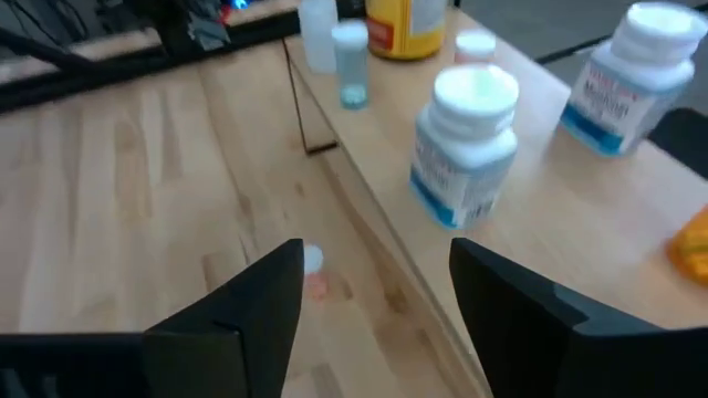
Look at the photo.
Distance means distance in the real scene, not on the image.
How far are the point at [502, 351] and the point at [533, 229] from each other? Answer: ~15.7cm
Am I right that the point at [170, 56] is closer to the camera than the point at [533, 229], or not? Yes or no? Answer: No
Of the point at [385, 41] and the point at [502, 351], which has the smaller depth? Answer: The point at [502, 351]
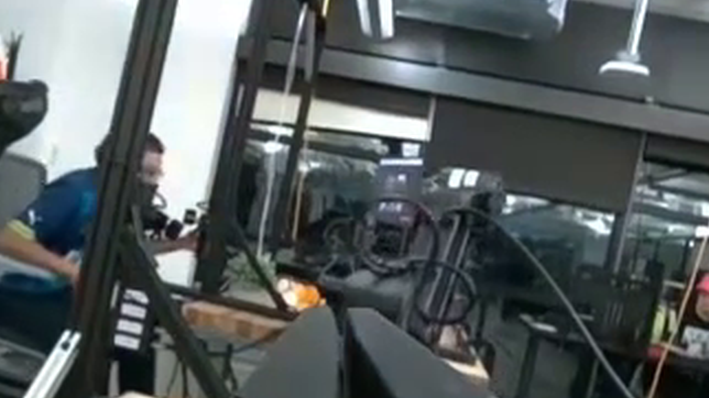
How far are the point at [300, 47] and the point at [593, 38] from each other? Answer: ~221.1cm
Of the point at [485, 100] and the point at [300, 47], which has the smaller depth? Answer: The point at [300, 47]
